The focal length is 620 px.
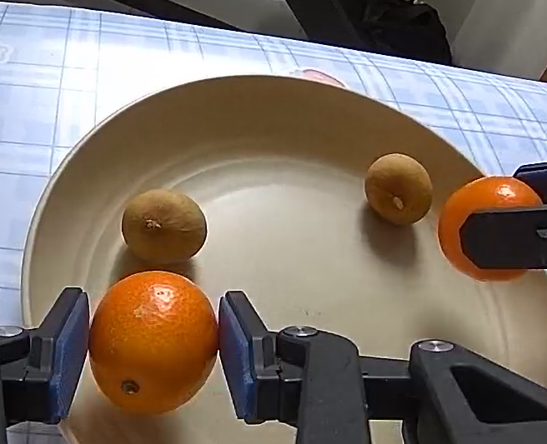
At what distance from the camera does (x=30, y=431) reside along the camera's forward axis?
171 mm

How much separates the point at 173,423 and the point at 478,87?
0.891 feet

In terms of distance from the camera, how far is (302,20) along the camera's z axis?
958 mm

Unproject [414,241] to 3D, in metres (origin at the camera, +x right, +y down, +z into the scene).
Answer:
(0.059, 0.009, 0.254)

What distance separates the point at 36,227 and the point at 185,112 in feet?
0.262

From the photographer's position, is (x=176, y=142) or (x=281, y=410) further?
(x=176, y=142)

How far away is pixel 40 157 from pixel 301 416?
18.2 centimetres

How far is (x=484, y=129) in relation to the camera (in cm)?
32.6

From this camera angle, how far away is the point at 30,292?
0.169m

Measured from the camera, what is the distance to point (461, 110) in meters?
0.331

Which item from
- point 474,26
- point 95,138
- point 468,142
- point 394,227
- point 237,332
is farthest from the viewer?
point 474,26

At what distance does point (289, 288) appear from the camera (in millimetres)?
223

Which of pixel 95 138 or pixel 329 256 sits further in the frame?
pixel 329 256

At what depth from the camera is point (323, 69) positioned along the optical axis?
32.0 cm

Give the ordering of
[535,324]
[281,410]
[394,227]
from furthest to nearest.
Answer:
[394,227] > [535,324] > [281,410]

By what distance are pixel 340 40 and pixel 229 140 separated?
0.784m

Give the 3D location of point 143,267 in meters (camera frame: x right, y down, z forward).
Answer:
(-0.043, 0.016, 0.206)

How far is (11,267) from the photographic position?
7.89 inches

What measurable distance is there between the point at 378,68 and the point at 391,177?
0.119 meters

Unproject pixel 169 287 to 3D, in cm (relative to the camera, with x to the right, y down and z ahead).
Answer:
(-2.5, 1.6, 15.1)

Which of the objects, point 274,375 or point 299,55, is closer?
point 274,375

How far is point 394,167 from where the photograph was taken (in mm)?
241

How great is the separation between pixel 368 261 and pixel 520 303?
66mm
